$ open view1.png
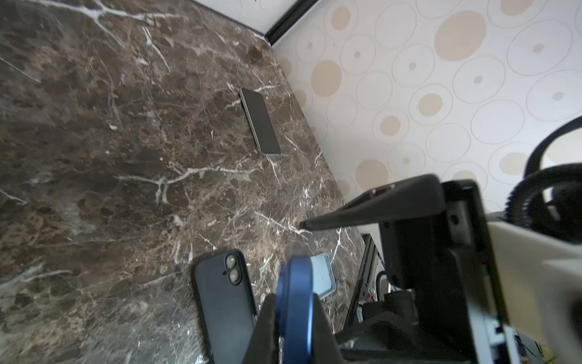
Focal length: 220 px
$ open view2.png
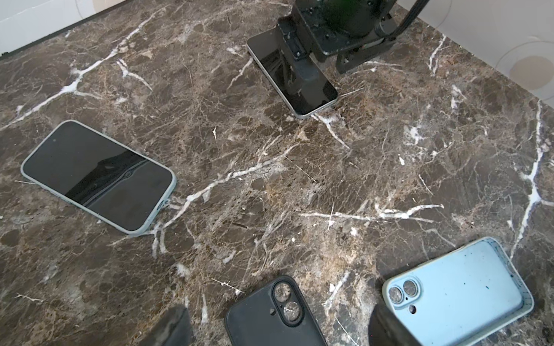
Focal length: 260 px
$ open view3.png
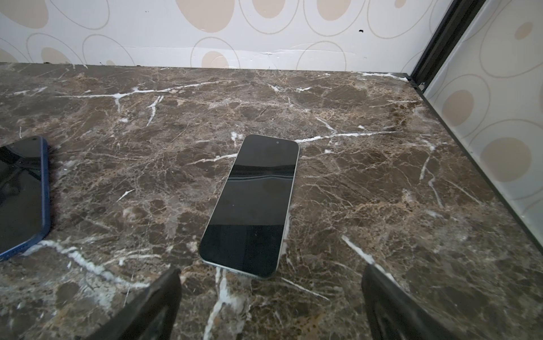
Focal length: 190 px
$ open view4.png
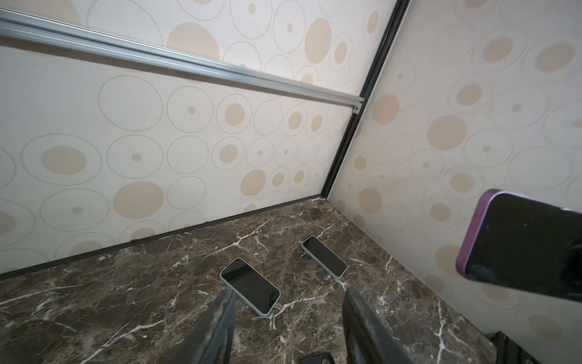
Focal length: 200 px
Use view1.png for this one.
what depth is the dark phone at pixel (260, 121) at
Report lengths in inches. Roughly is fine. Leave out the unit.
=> 19
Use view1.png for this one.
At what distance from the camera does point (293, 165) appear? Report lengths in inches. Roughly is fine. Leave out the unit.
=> 21
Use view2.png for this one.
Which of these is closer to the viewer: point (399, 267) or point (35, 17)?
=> point (399, 267)
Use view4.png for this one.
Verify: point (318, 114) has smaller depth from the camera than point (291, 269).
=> No
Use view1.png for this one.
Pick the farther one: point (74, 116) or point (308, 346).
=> point (74, 116)
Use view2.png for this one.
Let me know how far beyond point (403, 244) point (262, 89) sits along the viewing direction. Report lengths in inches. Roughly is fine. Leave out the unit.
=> 3
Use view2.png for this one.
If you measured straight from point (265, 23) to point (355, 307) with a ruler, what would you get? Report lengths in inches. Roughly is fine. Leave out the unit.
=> 15
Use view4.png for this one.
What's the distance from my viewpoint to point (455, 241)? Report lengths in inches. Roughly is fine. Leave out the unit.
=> 27
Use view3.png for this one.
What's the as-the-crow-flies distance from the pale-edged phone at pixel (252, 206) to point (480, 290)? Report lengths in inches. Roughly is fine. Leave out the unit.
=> 8
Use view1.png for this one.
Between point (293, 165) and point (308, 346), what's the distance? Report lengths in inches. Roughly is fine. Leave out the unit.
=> 19
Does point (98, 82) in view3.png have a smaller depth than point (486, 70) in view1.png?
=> Yes
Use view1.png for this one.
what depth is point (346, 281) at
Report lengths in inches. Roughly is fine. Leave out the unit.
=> 21
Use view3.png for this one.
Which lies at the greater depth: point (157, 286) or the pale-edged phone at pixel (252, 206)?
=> pale-edged phone at pixel (252, 206)
